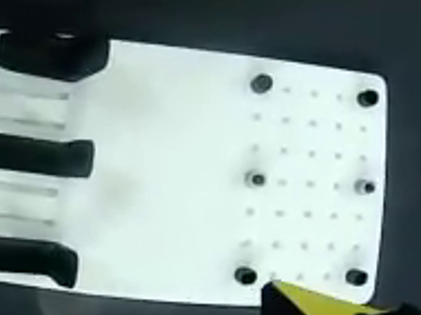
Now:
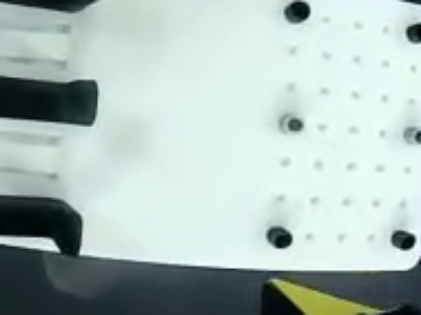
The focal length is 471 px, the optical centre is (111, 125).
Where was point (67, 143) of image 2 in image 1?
[64, 194]
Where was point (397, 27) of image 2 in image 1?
[349, 94]
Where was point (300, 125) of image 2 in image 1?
[263, 180]
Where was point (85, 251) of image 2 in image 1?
[78, 287]
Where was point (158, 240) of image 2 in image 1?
[141, 278]
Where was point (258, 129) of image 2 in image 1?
[226, 184]
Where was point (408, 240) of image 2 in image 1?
[361, 277]
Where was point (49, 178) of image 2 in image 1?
[47, 224]
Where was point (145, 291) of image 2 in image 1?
out of view
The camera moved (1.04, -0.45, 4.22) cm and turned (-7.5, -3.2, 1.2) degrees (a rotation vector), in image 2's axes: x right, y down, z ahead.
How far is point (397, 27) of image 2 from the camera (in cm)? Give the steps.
In image 1: (349, 94)
Lens distortion: too large to triangulate
Depth ~ 23.1 cm
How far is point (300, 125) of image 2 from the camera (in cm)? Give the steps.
In image 1: (263, 180)
Lens distortion: too large to triangulate
Depth ~ 22.7 cm
